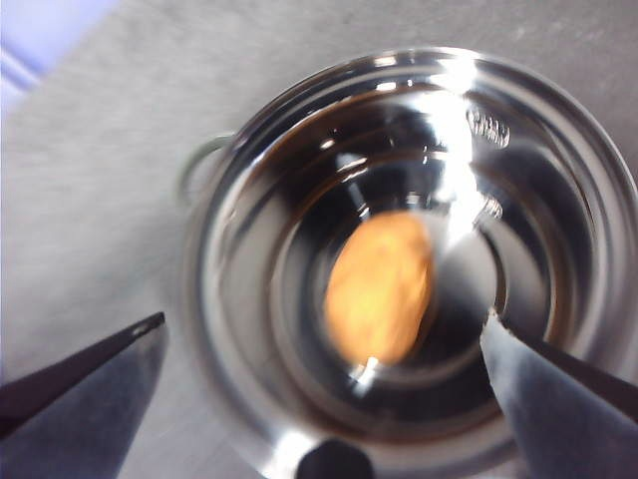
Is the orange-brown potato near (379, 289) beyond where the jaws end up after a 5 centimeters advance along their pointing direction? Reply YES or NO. YES
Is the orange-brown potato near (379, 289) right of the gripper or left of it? Compared with the jaws, the orange-brown potato near (379, 289) is off to the right.
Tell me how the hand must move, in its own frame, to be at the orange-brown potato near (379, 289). In the gripper's frame, the offset from the fingertips to the orange-brown potato near (379, 289) is 3.0 centimeters right, 4.6 centimeters down and 11.0 centimeters forward.
